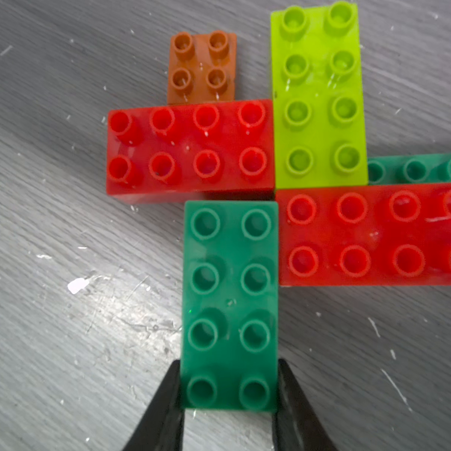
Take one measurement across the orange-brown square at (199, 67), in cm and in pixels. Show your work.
Real span ≈ 3.1 cm
Endpoints: (168, 67), (235, 67)
Span in pixels = 235 − 168 = 67 px
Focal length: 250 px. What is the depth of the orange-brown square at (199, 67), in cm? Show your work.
Depth = focal length × real span ÷ span in pixels = 250 × 3.1 ÷ 67 = 11.6 cm
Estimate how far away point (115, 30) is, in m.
0.144
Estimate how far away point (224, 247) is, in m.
0.080
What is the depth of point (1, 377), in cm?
13.5
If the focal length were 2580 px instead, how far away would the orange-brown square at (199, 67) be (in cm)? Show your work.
Depth = focal length × real span ÷ span in pixels = 2580 × 3.1 ÷ 67 = 119.4 cm
